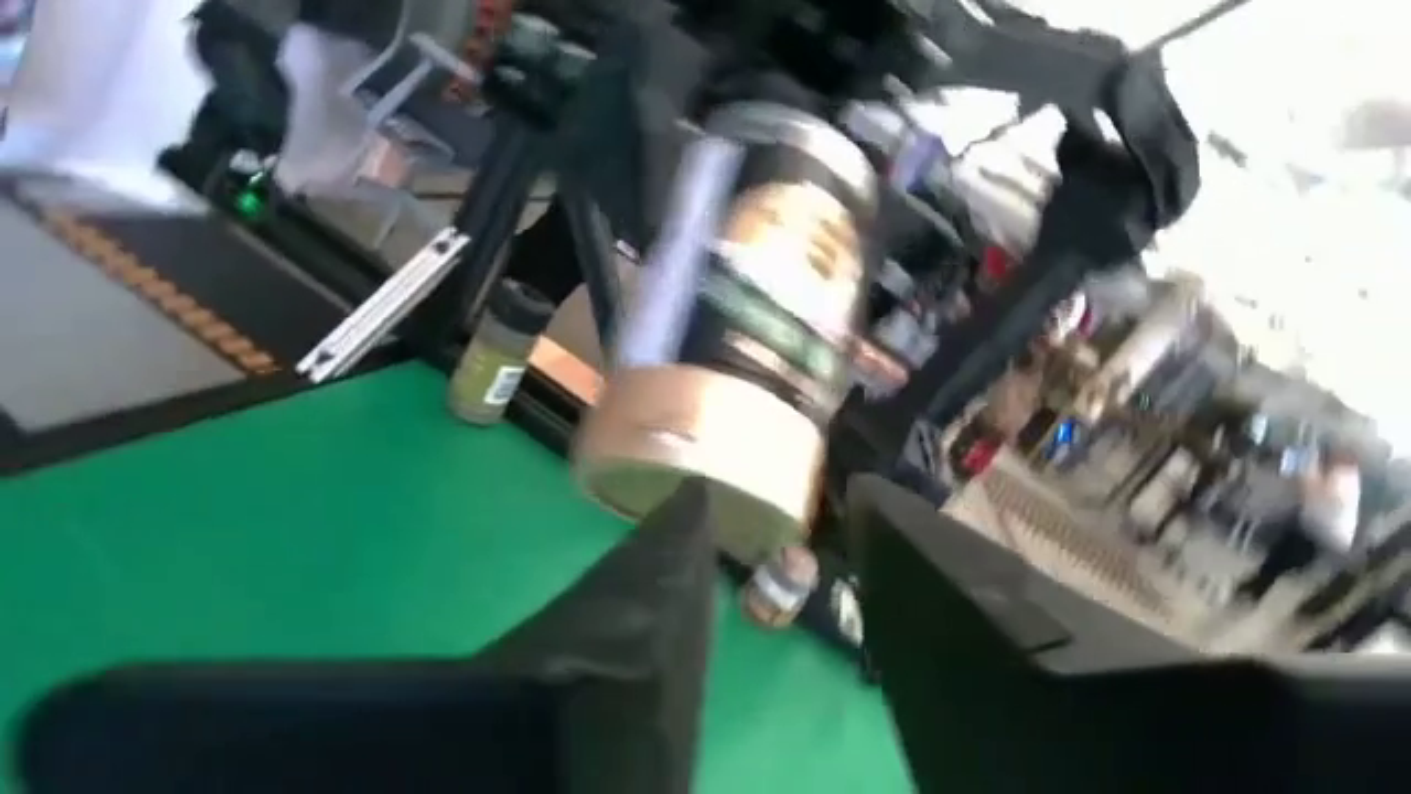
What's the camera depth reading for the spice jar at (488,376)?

519 millimeters

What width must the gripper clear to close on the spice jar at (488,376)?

44 millimeters

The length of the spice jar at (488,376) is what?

110 millimeters

